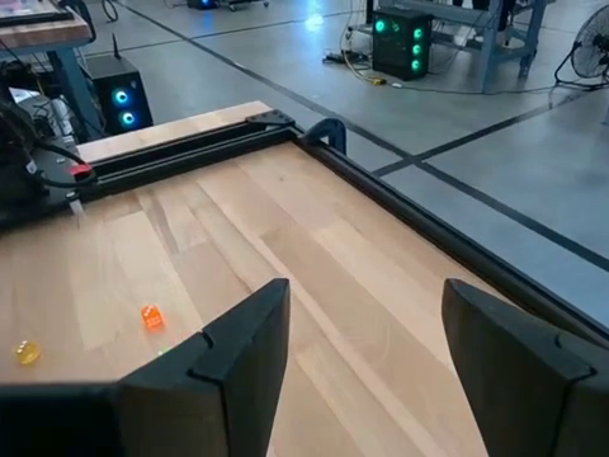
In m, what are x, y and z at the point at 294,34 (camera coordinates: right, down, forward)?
(-0.100, -2.159, 4.586)

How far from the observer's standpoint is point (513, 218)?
181.5 centimetres

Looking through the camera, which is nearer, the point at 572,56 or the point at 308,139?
the point at 308,139

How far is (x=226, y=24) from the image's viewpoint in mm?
5020

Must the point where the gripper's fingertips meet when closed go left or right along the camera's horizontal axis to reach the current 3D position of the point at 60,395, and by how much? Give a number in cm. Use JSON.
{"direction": "left", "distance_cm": 3.9}

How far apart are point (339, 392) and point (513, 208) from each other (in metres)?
1.853

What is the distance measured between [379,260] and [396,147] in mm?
2108

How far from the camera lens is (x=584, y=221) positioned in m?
1.770

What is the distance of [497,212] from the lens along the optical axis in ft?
6.091

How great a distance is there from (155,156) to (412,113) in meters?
2.495

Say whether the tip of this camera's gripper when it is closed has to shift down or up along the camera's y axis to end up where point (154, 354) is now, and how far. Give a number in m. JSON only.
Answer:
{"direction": "down", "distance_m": 0.086}

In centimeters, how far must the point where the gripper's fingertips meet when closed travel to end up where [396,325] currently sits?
26.1

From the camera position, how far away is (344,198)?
51.4 cm

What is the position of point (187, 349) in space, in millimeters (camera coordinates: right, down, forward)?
(-19, 19, 68)

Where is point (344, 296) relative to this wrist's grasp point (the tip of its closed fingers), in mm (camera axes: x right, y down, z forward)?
(20, 46, 276)

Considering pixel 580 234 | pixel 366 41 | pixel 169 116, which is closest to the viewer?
pixel 580 234

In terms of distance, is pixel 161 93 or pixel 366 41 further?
pixel 366 41

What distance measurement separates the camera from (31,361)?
0.352 meters

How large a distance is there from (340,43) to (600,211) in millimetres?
3095

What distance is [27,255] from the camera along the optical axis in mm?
464

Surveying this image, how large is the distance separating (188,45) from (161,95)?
1.492 meters

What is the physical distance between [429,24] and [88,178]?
3202 mm

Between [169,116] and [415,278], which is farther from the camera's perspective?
[169,116]

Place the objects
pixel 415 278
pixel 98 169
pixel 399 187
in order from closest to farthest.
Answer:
pixel 415 278, pixel 98 169, pixel 399 187

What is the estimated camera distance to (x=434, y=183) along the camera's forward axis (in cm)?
208.4

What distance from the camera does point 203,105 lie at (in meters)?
3.042

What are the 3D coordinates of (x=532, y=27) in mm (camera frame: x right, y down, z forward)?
(1789, -1581, 3083)
